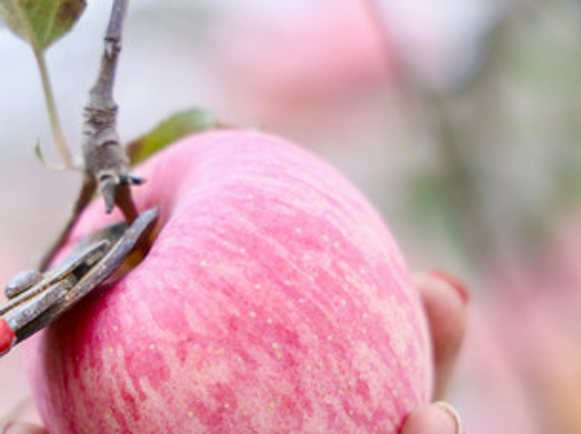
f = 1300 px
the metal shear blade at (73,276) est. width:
0.9 cm
